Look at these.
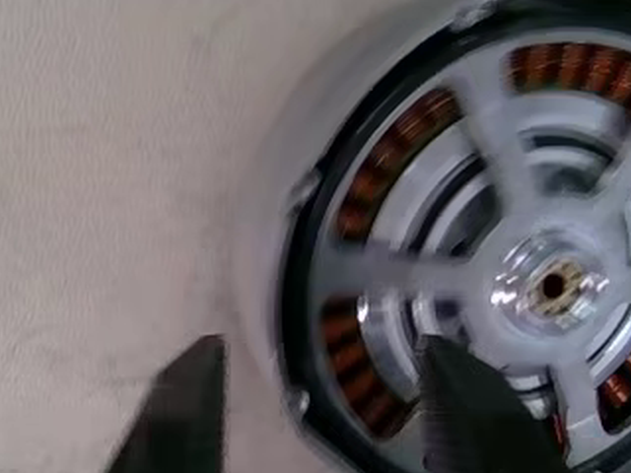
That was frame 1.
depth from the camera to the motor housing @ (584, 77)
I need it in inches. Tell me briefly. Roughly 5.0 inches from the viewpoint.
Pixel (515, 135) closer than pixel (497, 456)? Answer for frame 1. No.
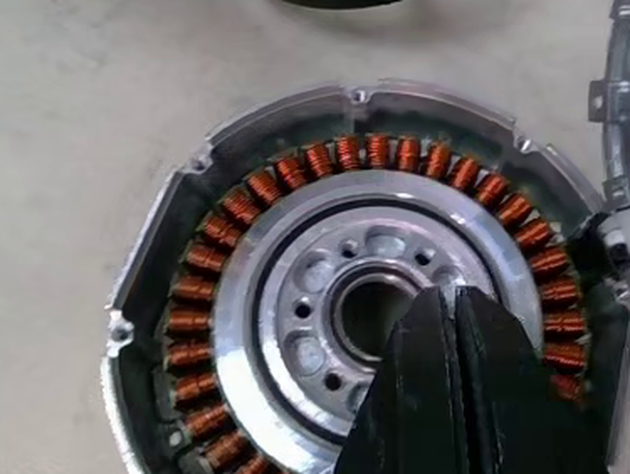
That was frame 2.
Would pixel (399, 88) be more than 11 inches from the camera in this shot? No.
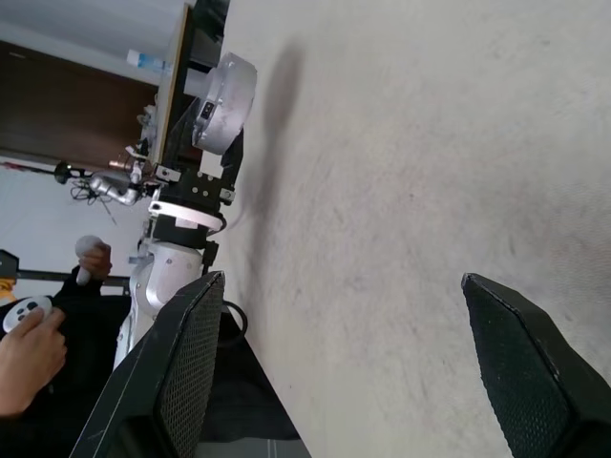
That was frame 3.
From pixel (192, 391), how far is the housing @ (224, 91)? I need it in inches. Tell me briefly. About 11.4 inches, straight-line.
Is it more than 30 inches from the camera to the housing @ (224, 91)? No.
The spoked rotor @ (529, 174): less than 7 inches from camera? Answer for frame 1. Yes.
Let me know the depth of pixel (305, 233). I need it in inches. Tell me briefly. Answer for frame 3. Estimated at 11.1 inches.
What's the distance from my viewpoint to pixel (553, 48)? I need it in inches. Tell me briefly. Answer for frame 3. It's roughly 5.3 inches from the lens.
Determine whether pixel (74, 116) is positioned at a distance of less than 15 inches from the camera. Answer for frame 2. Yes.
